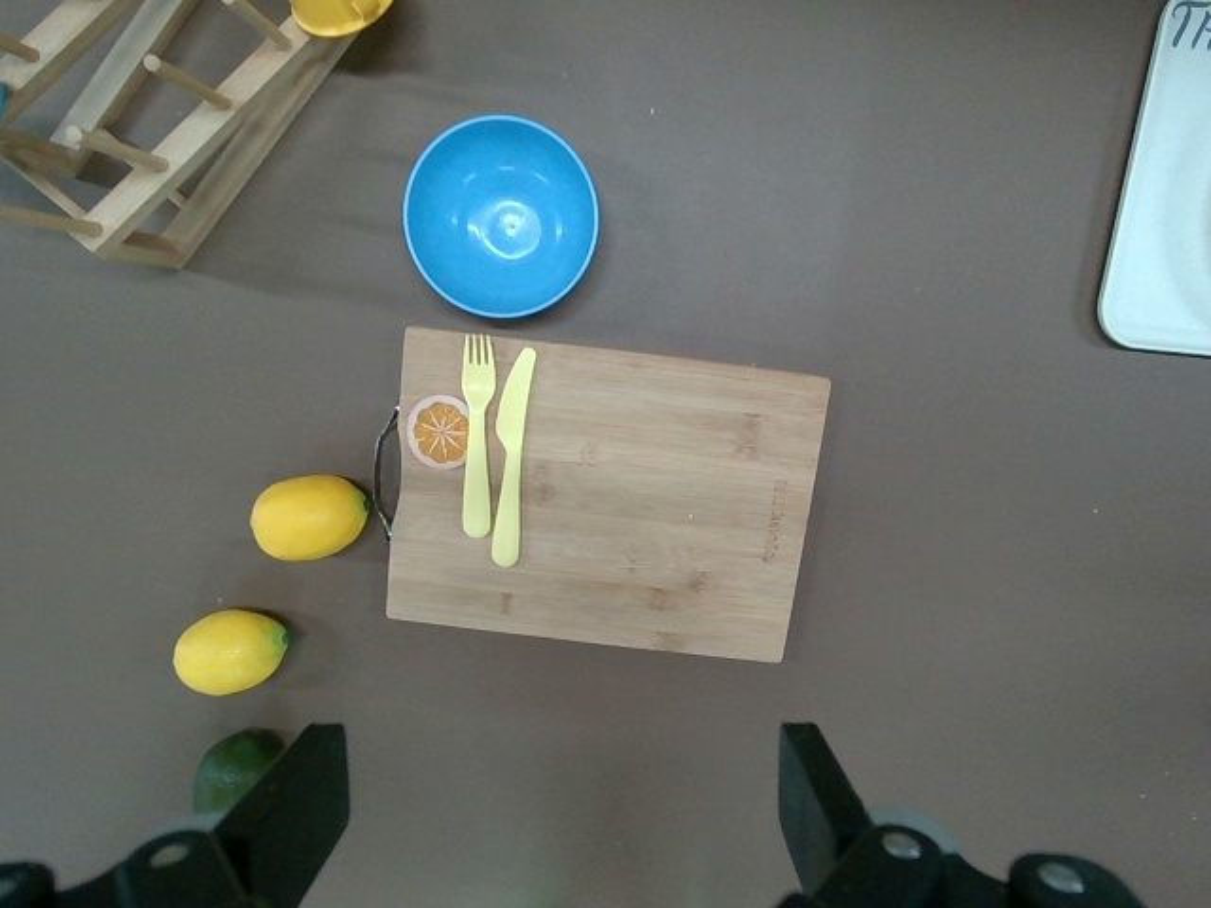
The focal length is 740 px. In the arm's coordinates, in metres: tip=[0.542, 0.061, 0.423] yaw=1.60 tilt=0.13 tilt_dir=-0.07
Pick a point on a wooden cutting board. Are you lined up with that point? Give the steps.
Wooden cutting board: at (670, 468)
Where the gripper would land: (605, 427)
Offset right in the image ≈ 0.051 m
Offset up in the image ≈ -0.033 m
Image right, in the arm's axes = (cos(yaw), sin(yaw)) = (cos(1.60), sin(1.60)) = (-0.029, 1.000)
Image up, in the arm's axes = (-sin(yaw), cos(yaw)) = (-1.000, -0.029)
Move = offset right · image right + offset up · image up = 0.051 · (-0.029, 1.000) + (-0.033) · (-1.000, -0.029) = (0.032, 0.052) m
Target = tip + move = (0.542, 0.061) + (0.032, 0.052) = (0.574, 0.113) m
Length of the move = √(0.032² + 0.052²) = 0.061 m
Lined up (within 0.02 m)? 0.061 ≥ 0.02, so no
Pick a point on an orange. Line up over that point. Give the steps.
Orange: at (436, 430)
Where the gripper would land: (605, 427)
Offset right in the image ≈ -0.130 m
Offset up in the image ≈ 0.001 m
Image right, in the arm's axes = (cos(yaw), sin(yaw)) = (cos(1.60), sin(1.60)) = (-0.029, 1.000)
Image up, in the arm's axes = (-sin(yaw), cos(yaw)) = (-1.000, -0.029)
Move = offset right · image right + offset up · image up = -0.130 · (-0.029, 1.000) + 0.001 · (-1.000, -0.029) = (0.003, -0.130) m
Target = tip + move = (0.542, 0.061) + (0.003, -0.130) = (0.545, -0.069) m
Length of the move = √(0.003² + (-0.130)²) = 0.130 m
Lined up to begin with (within 0.02 m)? 0.130 ≥ 0.02, so no
